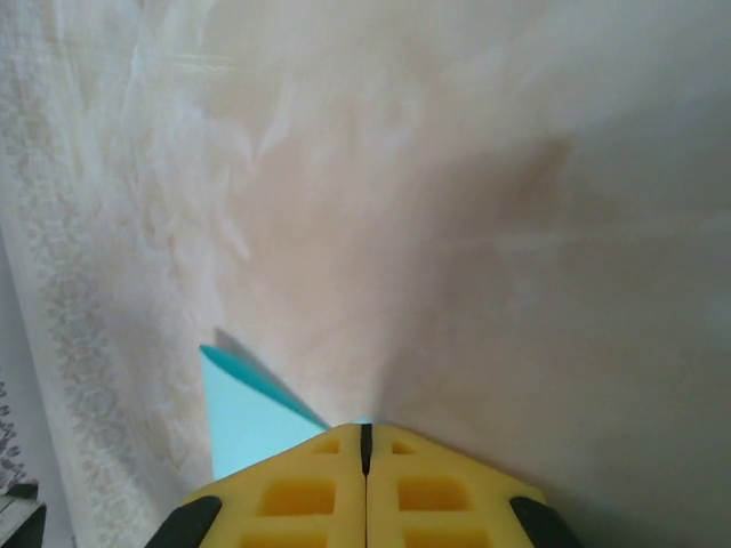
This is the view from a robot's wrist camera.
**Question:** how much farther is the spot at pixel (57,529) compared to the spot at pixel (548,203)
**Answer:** 58.2 cm

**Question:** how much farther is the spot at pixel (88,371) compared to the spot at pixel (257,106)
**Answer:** 22.0 cm

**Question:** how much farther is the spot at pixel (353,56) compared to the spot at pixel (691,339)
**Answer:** 3.0 cm

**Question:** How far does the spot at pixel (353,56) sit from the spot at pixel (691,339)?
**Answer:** 6.9 cm

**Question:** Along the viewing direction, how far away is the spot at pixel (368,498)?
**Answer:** 6.3 cm

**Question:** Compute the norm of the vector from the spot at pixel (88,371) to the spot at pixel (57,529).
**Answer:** 49.5 cm

